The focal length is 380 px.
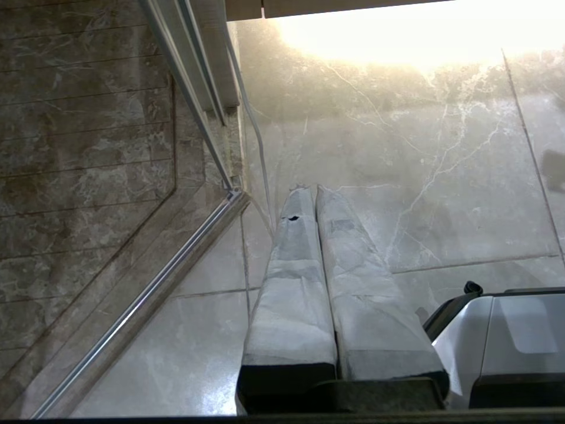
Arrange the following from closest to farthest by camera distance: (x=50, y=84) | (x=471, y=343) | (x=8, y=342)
1. (x=471, y=343)
2. (x=8, y=342)
3. (x=50, y=84)

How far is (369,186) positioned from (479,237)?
211 millimetres

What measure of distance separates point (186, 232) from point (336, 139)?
0.324 meters

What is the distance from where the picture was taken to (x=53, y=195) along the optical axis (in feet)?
2.194

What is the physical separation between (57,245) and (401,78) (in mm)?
704

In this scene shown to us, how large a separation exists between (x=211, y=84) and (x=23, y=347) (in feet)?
1.686

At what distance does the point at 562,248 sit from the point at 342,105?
47.1 cm

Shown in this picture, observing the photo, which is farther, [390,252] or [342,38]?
[342,38]

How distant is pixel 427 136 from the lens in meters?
0.723

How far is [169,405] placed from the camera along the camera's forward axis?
0.597 meters

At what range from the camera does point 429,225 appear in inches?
26.80

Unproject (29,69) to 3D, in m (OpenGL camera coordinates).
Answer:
(-0.497, 0.279, -0.743)

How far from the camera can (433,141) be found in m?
0.720

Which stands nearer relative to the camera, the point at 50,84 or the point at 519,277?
the point at 519,277

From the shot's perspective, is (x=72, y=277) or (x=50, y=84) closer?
(x=72, y=277)

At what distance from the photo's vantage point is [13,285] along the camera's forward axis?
62.5 centimetres

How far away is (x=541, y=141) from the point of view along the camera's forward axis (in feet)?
2.384

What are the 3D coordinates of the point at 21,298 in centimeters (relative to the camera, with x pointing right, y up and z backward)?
(-43.0, -14.2, -62.0)

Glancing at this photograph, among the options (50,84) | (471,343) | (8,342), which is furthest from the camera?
(50,84)

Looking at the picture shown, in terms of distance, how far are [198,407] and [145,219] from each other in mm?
319

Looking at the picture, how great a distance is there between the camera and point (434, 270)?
66.1cm

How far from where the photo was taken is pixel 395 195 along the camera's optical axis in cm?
69.3

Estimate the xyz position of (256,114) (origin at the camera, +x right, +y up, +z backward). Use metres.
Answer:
(-0.050, 0.186, -0.732)
